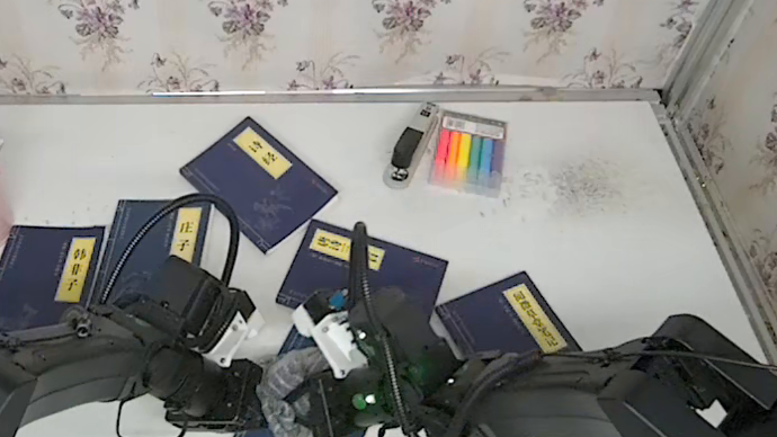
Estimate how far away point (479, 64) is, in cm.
127.4
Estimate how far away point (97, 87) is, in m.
1.261
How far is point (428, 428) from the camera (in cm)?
73.7
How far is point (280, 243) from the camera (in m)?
1.059
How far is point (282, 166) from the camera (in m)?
1.137
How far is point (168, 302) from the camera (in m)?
0.772
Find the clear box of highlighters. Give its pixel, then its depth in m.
(469, 152), 1.159 m
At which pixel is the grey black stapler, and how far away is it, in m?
(409, 155), 1.101 m
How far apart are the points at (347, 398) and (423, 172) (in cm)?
42.3
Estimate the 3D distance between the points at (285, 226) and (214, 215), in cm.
9.7
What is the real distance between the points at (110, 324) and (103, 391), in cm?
6.6
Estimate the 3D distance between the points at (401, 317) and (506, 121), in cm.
56.8
